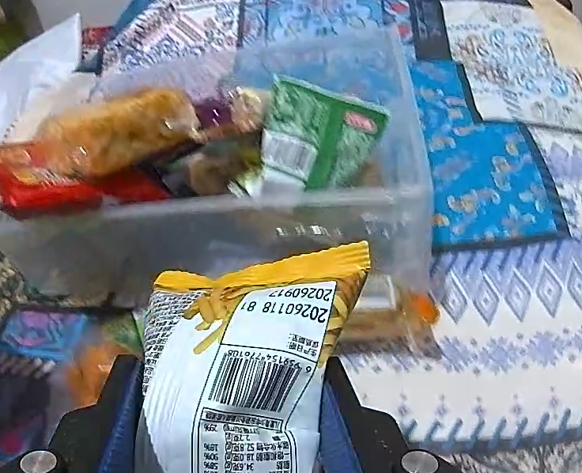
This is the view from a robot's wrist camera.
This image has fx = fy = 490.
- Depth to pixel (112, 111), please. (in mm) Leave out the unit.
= 227
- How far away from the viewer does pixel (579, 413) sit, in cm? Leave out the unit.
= 17.5
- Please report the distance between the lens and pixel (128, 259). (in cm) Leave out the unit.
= 25.3
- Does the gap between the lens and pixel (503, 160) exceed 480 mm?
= No
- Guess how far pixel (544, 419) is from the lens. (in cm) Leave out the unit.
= 18.1
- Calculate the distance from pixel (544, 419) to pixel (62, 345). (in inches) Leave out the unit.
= 10.1
